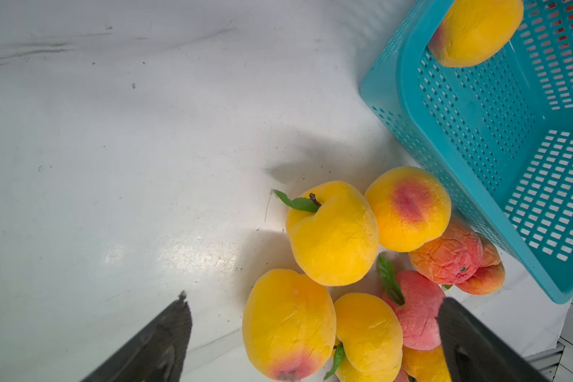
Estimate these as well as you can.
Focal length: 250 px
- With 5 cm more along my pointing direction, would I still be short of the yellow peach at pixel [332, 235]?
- Yes
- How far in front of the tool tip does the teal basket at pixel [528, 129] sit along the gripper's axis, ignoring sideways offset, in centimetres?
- 28.3 cm
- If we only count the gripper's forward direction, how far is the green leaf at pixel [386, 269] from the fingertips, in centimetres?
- 14.2 cm
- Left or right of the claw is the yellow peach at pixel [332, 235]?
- Right
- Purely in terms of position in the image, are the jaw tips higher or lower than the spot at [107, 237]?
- Lower
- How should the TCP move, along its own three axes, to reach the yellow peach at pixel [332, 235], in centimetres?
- Right: 1.9 cm, down: 3.0 cm, forward: 7.2 cm
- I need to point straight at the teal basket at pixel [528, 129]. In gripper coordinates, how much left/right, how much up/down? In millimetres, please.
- Right: 326 mm, down: 29 mm
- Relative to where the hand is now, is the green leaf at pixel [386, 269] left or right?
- Right
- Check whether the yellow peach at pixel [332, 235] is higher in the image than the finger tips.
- Yes
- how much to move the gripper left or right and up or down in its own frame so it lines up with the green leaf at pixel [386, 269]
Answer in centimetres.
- Right: 9.3 cm, down: 13.8 cm
